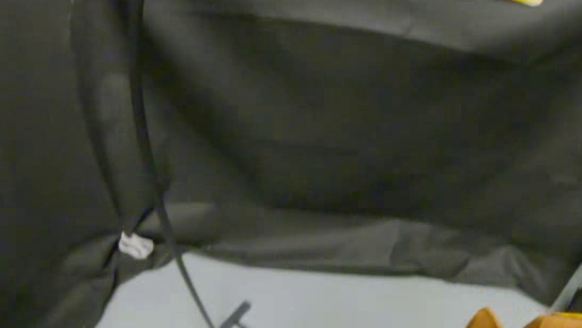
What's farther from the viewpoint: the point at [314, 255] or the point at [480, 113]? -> The point at [314, 255].
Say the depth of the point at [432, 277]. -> 1.004 m.
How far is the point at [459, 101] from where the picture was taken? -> 0.660 m.
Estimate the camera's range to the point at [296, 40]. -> 0.656 m.
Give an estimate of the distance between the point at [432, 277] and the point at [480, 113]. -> 0.662 m.
